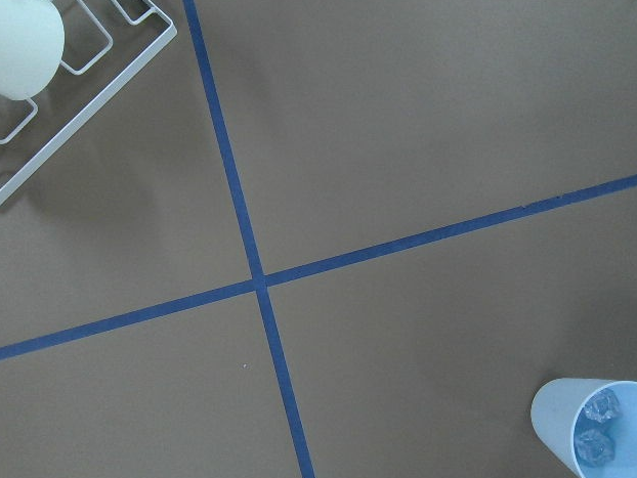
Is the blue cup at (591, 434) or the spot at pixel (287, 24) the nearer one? Pretty sure it's the blue cup at (591, 434).
